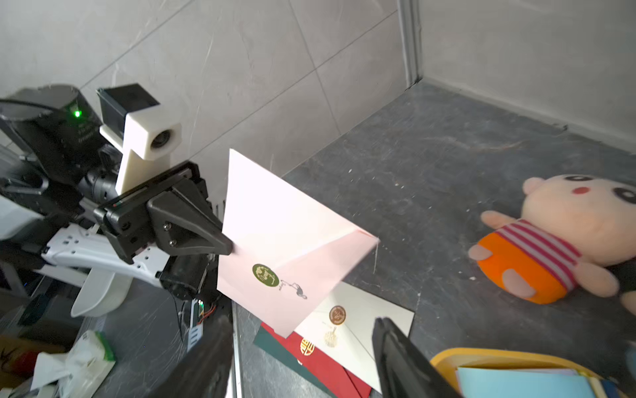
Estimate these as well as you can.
farther from camera: the point at (450,337) than the point at (169,212)? Answer yes or no.
Yes
Please determine how far apart the point at (169,212) and the point at (517,355) are. (in centimetres)
36.2
Please tell me whether the point at (313,321) or the point at (561,296) is farther from the camera.
point at (313,321)
